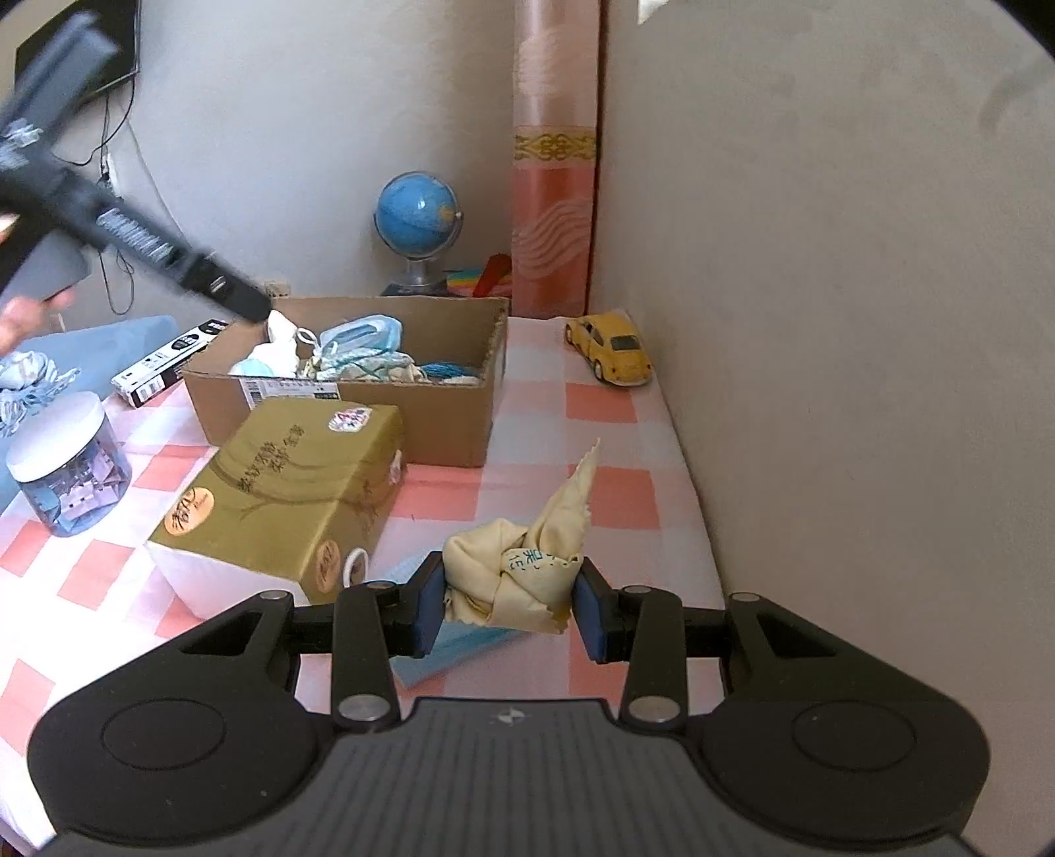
From the cardboard box located at 445,420, how far is the blue globe located at 415,218, in inches? Format: JSON
Answer: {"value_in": 35.0}
From the yellow toy car located at 606,337, how far is the knotted yellow cloth located at 511,575, in inches? Format: JSON
Answer: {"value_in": 12.6}
From this photo, how wide is the yellow toy car, in inches? Format: JSON
Answer: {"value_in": 2.0}
Which object has the greater depth, the blue globe or the cardboard box located at 445,420? Format: JSON
Answer: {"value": "blue globe"}
The knotted yellow cloth — depth, in inches? Format: JSON
Answer: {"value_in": 5.1}
